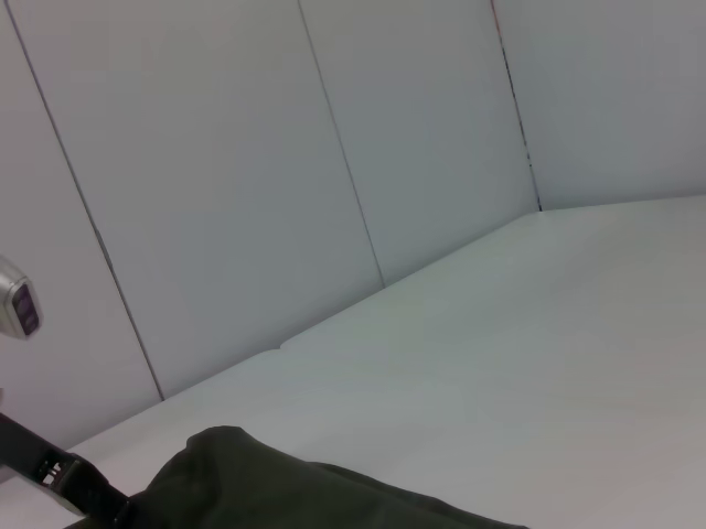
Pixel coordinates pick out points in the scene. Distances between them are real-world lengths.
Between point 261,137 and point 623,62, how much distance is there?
564 mm

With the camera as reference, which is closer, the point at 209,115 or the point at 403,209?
the point at 209,115

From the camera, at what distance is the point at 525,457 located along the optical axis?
0.470m

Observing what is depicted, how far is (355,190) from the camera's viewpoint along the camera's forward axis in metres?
1.046

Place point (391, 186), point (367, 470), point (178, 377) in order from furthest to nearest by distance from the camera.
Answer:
point (391, 186)
point (178, 377)
point (367, 470)

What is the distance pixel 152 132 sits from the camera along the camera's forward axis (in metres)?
0.852

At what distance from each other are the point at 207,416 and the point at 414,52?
687mm

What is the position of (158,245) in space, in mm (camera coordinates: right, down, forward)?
(-257, -29, 859)

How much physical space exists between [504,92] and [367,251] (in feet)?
1.381

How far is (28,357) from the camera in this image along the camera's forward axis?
77.5 cm

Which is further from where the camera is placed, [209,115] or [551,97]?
[551,97]

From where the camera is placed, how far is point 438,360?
2.277 ft

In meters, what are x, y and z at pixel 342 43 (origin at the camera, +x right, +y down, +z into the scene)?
(-0.026, -0.344, 1.029)

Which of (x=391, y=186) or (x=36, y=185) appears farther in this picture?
(x=391, y=186)

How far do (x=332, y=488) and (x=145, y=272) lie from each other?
0.456 meters

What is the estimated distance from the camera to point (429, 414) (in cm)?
58.0

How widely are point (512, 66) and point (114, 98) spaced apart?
2.323 feet

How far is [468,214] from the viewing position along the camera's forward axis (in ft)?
3.888

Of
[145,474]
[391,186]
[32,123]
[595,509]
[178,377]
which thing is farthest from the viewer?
[391,186]

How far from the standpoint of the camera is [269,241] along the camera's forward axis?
37.63 inches

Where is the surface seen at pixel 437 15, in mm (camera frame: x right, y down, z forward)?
(131, -425, 1135)

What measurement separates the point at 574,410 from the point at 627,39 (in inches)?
28.14

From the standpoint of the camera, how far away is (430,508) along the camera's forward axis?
44.0 centimetres
